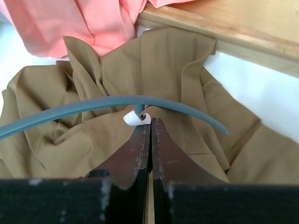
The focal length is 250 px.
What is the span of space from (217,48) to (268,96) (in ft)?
0.336

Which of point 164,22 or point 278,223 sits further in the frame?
point 164,22

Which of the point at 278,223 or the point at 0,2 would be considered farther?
the point at 0,2

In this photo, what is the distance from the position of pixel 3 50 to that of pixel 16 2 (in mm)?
241

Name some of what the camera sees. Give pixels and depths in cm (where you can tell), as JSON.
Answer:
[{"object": "hanger", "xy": [73, 111]}, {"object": "skirt", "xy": [198, 83], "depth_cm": 34.7}]

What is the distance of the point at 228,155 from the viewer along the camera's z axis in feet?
1.048

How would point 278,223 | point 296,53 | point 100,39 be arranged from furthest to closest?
point 100,39 → point 296,53 → point 278,223

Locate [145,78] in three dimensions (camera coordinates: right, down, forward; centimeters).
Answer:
(-0.5, -5.2, 36.7)

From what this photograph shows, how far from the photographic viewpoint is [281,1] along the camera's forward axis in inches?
14.70

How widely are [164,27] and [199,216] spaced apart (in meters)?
0.359

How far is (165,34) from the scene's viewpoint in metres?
0.361

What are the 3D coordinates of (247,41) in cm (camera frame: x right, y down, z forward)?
(12.4, -9.1, 30.9)

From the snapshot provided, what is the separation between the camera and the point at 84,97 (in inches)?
14.80

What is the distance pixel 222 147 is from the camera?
321 mm

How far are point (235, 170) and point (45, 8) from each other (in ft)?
1.140

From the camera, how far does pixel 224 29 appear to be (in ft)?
1.057

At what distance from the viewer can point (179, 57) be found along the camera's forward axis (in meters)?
0.358

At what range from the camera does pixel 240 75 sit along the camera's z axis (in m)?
0.352
